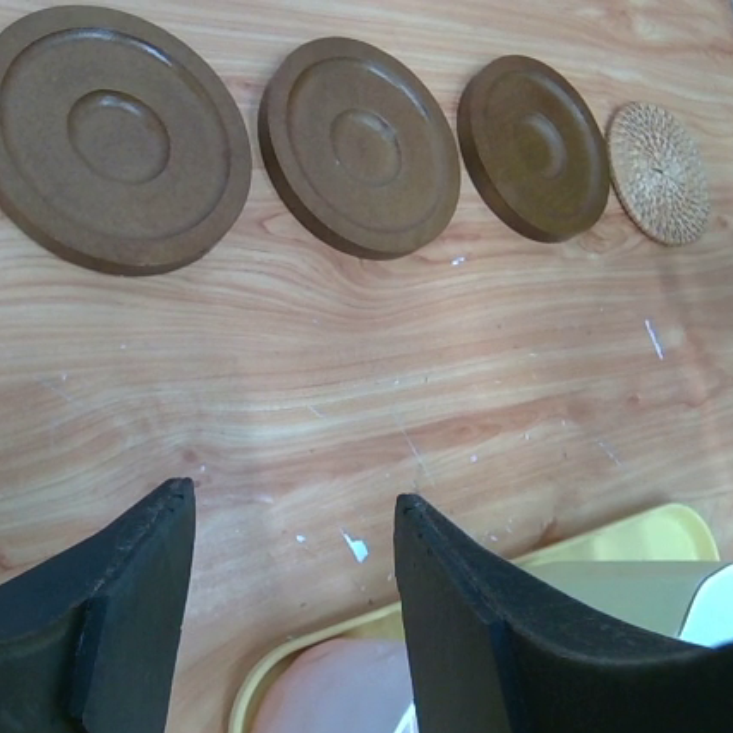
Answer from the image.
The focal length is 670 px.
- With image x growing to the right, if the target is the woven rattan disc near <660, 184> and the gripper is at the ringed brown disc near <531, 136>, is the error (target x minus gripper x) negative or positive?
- positive
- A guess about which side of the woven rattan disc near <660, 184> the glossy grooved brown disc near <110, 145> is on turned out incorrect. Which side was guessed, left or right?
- right
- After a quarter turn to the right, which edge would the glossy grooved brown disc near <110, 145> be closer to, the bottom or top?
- top
